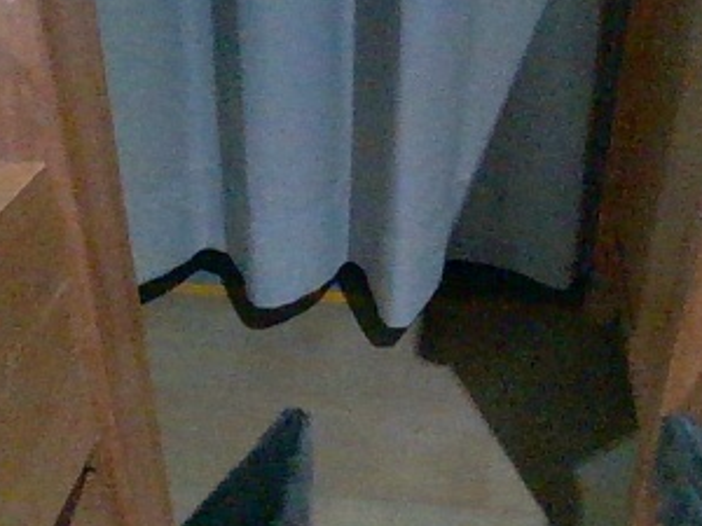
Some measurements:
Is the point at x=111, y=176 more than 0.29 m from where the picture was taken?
yes

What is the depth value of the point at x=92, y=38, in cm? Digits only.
43.4

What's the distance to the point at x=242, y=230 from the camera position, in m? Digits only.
0.910

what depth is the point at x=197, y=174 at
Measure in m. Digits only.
0.895

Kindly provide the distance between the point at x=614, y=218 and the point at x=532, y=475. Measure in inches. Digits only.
9.0

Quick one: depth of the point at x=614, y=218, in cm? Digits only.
75.4

